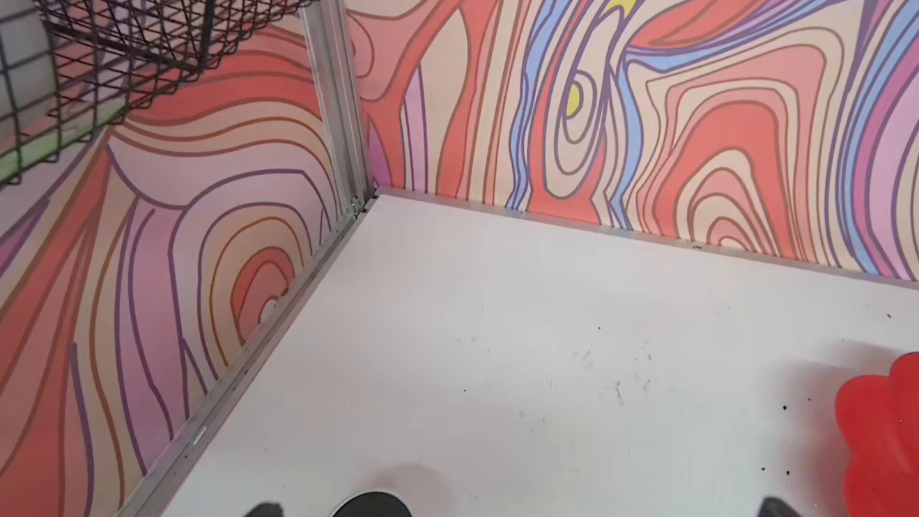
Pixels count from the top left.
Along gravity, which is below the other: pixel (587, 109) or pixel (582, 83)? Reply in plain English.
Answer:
It's pixel (587, 109).
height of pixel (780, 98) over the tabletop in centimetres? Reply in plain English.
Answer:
It's 15.7 centimeters up.
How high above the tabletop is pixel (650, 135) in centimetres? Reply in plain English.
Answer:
It's 10.2 centimeters up.
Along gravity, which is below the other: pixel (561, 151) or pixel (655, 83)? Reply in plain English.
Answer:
It's pixel (561, 151).
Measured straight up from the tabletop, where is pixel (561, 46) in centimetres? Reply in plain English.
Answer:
It's 17.8 centimeters up.
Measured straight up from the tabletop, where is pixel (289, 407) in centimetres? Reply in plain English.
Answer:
Its height is 0.0 centimeters.
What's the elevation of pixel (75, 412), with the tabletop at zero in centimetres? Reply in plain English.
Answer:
It's 4.8 centimeters up.
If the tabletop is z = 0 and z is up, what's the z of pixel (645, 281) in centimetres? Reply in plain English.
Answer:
It's 0.0 centimeters up.
